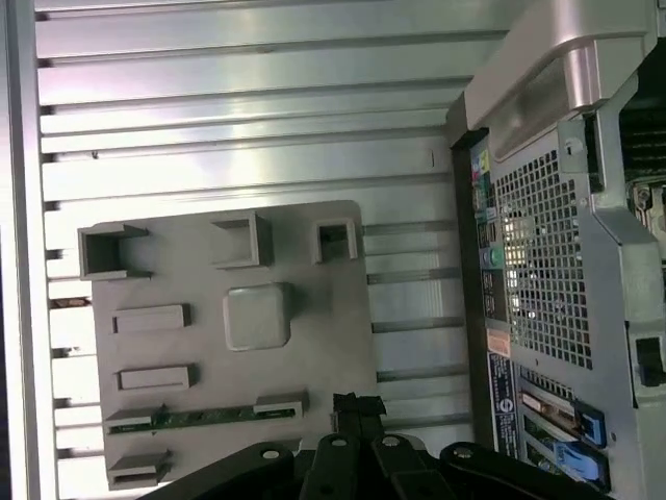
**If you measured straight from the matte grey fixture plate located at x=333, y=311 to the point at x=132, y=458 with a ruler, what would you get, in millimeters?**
I'd say 190 millimeters.

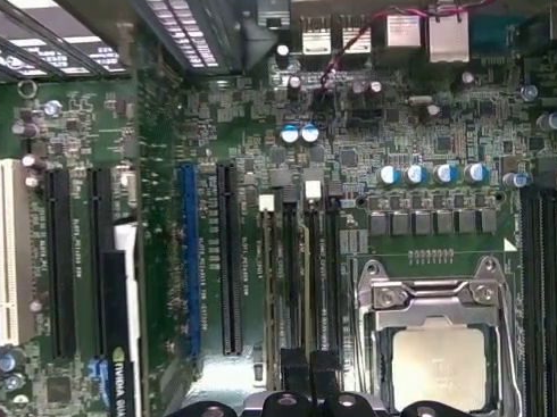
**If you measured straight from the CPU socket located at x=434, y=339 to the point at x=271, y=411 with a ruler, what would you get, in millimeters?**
I'd say 127 millimeters.

